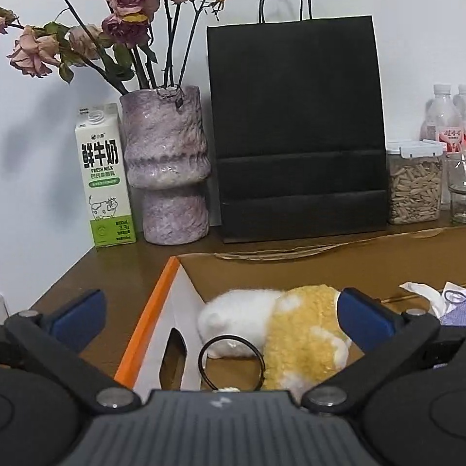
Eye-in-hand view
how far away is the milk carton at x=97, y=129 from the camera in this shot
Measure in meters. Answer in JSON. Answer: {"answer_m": 0.55}
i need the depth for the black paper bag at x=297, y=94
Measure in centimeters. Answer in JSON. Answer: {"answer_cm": 50}
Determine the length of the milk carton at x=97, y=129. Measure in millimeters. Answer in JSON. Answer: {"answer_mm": 231}
